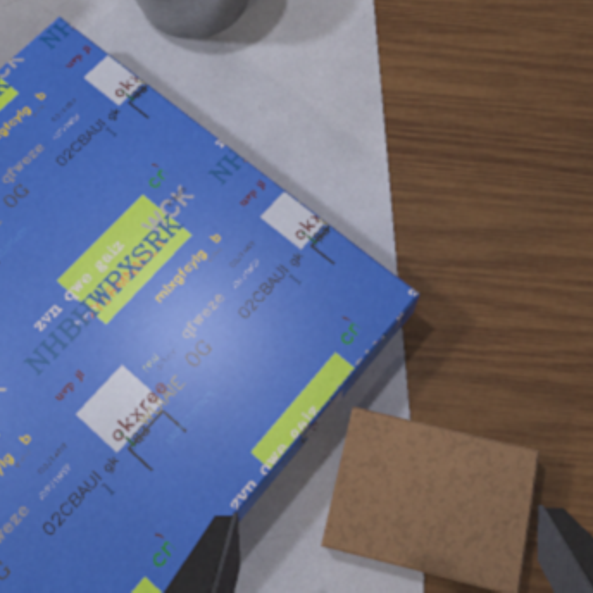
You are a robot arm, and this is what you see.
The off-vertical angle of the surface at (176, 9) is 6 degrees.
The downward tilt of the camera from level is 73 degrees.
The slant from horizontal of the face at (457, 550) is 0 degrees.
